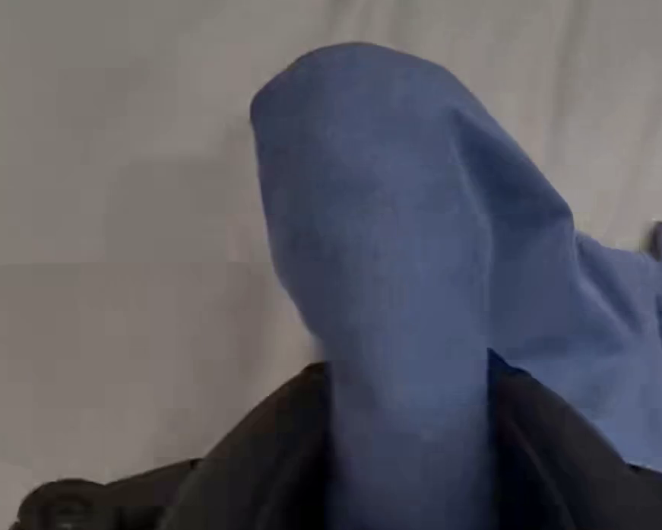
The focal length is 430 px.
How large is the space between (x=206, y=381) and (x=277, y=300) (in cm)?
4.6

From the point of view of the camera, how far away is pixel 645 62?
0.944ft

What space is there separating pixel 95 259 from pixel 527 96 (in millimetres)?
253

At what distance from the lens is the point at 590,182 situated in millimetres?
238

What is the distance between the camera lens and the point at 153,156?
0.583 feet

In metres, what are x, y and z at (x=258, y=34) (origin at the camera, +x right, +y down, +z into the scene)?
(-0.041, -0.112, 0.195)

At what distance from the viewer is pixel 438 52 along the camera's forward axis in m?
0.222

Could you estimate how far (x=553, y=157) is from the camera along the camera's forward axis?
0.233m

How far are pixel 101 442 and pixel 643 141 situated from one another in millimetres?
387

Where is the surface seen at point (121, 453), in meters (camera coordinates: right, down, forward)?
(-0.088, 0.081, 0.162)

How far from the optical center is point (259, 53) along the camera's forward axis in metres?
0.194

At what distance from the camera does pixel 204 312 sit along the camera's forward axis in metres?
0.177

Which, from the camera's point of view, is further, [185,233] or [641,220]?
[641,220]

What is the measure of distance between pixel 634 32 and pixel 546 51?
0.509 ft

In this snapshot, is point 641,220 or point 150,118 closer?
point 150,118

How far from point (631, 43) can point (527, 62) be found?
0.534ft

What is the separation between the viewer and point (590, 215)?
233 mm

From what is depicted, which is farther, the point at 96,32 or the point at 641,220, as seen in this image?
the point at 641,220

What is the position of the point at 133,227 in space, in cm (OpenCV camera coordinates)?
(-8.4, -1.2, 17.3)

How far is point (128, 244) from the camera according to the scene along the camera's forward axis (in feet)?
0.563

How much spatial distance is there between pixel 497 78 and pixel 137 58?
0.205 meters
